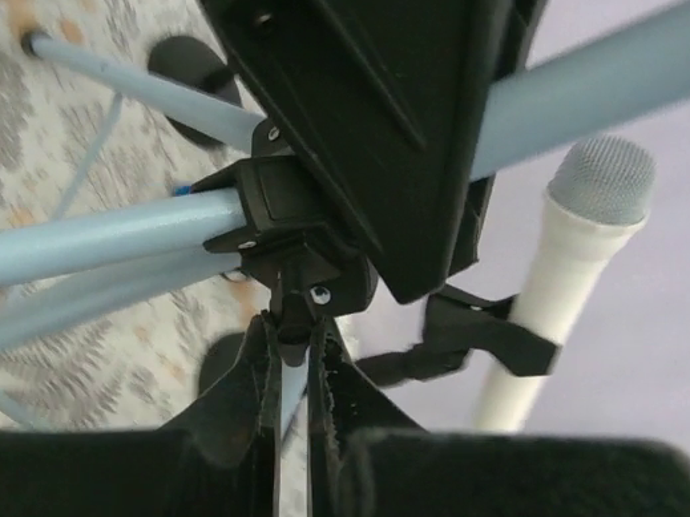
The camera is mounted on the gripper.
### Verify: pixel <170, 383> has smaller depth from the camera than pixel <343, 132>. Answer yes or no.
no

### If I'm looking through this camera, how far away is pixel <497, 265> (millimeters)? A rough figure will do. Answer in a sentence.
It's 590 millimeters away.

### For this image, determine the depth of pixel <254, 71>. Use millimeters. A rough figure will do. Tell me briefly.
Estimated at 126 millimeters.

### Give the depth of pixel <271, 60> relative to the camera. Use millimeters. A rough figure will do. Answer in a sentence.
The camera is 128 millimeters from pixel <271, 60>.

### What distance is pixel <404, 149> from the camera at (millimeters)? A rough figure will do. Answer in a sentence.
I'd say 126 millimeters.

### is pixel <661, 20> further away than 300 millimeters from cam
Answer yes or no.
no

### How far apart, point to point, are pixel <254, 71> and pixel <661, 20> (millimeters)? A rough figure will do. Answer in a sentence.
They're about 81 millimeters apart.

